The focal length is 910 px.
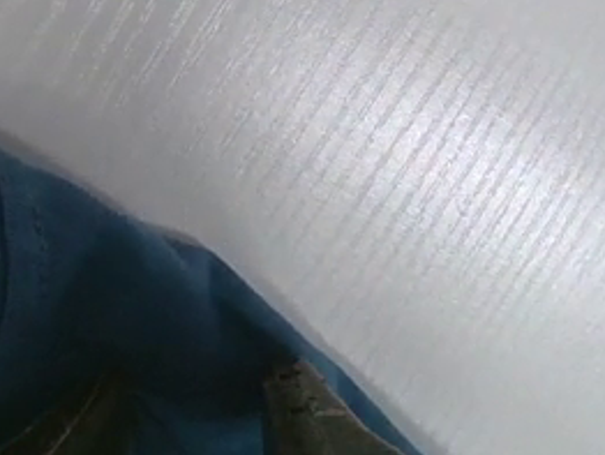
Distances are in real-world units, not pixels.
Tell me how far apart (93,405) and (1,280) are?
0.075 ft

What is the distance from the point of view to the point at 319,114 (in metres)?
0.14

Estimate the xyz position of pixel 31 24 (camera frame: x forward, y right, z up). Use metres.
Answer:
(0.129, -0.040, 0.030)

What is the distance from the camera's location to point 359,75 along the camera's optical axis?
0.14 m

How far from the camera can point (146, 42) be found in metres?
0.14

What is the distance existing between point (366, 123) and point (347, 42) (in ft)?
0.04

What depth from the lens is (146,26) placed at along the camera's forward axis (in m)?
0.13

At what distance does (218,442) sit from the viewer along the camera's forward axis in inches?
5.99

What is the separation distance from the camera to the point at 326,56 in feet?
0.47

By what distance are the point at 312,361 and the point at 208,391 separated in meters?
0.02

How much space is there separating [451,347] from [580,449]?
0.124 ft

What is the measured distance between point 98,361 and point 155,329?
0.035 feet

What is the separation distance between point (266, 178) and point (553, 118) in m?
0.05

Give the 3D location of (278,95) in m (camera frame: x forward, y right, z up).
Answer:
(0.142, -0.004, 0.020)

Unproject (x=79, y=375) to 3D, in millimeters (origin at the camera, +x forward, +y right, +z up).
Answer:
(138, -35, -23)

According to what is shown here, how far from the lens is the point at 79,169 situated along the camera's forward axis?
13.7 cm

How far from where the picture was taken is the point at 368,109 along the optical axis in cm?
14.7

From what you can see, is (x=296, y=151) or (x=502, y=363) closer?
(x=296, y=151)

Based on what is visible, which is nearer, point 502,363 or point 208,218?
point 208,218

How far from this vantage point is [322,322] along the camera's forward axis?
155 millimetres
